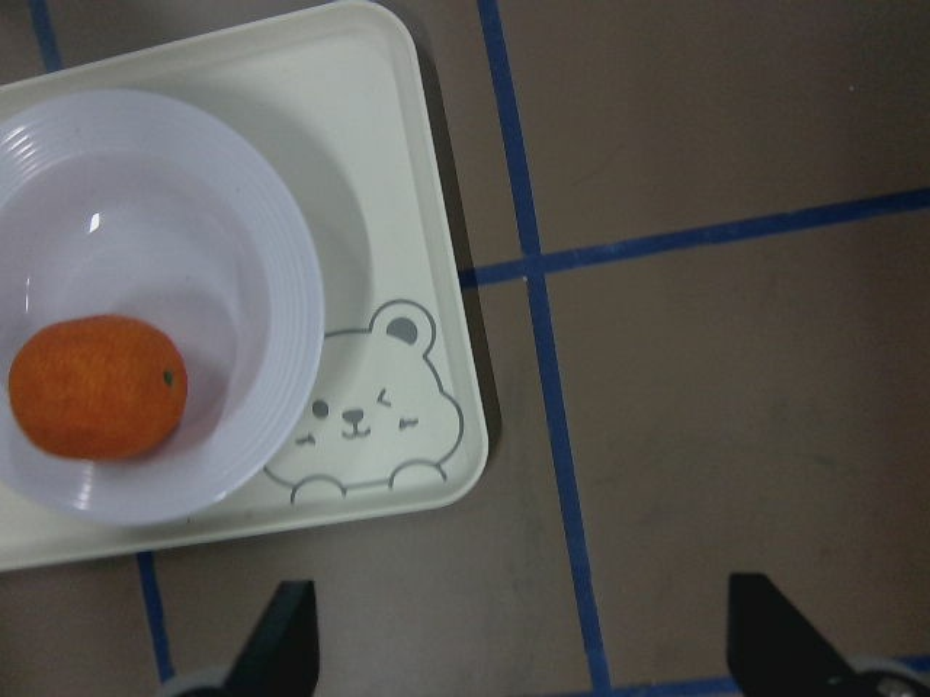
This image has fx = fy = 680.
What's the left/right, up/down, in/out move that gets the jaws onto the white round plate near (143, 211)? Tell me briefly.
Should be 190 millimetres left, 112 millimetres up and 216 millimetres forward.

What's the left/right, up/down, in/out move that gets the jaws onto the orange? Tell me briefly.
Should be 183 millimetres left, 27 millimetres up and 150 millimetres forward.

